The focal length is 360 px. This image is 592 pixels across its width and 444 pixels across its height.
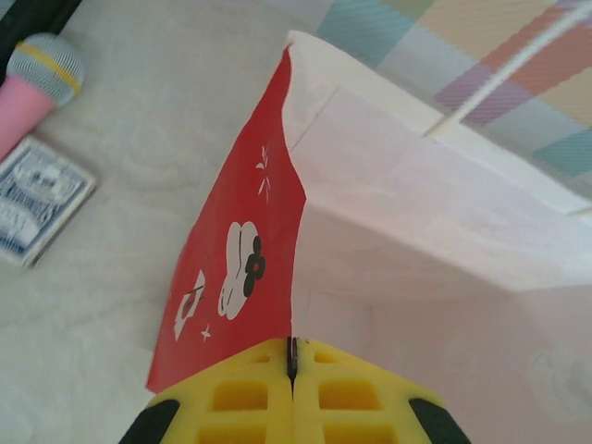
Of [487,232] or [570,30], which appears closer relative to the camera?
[487,232]

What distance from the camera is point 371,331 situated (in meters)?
0.39

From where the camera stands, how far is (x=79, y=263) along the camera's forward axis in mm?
314

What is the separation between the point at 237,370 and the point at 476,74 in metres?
0.47

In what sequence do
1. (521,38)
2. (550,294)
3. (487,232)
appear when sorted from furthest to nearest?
(521,38) > (550,294) > (487,232)

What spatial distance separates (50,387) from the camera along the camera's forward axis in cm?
29.1

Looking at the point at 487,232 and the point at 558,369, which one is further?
the point at 558,369

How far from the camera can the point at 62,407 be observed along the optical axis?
290 mm

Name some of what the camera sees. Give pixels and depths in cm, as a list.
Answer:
- microphone (37, 78): 28.9 cm

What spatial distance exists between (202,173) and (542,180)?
28.3cm

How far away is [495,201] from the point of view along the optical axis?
8.23 inches

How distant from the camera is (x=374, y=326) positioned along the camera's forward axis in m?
0.39

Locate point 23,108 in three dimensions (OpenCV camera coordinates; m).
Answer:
(-0.217, -0.093, 0.292)

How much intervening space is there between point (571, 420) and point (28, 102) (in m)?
0.47

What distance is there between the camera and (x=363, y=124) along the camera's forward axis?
17.1 centimetres

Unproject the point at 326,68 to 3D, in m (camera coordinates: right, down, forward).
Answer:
(0.015, -0.063, 0.147)

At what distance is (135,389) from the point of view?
1.014 feet

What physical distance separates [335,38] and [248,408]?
45.6 centimetres
